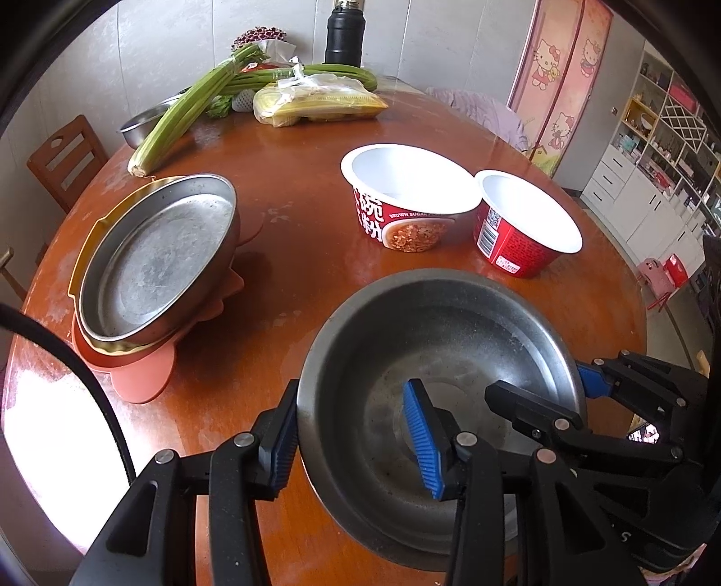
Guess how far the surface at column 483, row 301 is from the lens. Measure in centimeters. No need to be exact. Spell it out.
fourteen centimetres
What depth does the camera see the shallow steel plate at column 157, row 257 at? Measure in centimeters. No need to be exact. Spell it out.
sixteen centimetres
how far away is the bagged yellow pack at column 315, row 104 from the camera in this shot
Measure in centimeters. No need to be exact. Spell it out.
thirty-three centimetres
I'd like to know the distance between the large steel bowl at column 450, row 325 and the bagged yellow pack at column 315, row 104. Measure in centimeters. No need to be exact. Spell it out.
thirty-nine centimetres
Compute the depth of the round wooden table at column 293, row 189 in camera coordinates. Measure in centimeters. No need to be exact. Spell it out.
twenty-five centimetres
